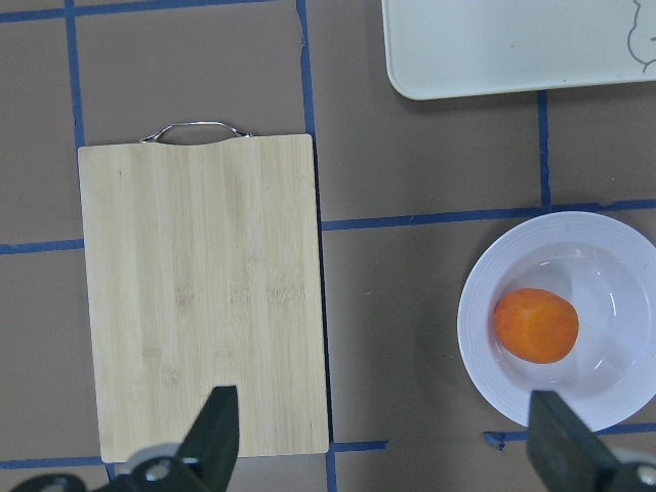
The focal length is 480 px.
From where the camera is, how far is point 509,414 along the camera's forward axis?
47.7 centimetres

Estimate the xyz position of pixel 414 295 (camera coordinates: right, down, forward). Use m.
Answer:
(0.090, 0.051, 0.508)

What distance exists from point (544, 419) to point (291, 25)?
468mm

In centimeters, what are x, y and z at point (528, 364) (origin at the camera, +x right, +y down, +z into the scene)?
(20.7, 12.2, 49.7)

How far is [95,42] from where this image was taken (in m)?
0.499

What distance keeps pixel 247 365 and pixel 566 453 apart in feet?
1.362

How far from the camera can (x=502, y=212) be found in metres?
0.502

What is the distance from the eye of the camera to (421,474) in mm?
518

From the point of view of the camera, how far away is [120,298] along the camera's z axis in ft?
1.649

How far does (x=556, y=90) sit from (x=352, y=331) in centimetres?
33.0

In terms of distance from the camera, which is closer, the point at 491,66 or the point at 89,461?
the point at 491,66

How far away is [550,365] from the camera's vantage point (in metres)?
0.499

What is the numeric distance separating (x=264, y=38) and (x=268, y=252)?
8.81 inches

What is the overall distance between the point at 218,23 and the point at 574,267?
44.7 cm

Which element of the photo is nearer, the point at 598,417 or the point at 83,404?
the point at 598,417

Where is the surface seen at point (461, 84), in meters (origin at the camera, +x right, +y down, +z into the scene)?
(0.136, -0.169, 0.492)

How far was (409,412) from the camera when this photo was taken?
515 millimetres

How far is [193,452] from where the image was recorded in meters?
0.113

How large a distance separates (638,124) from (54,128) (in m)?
0.614

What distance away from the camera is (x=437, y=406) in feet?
1.686
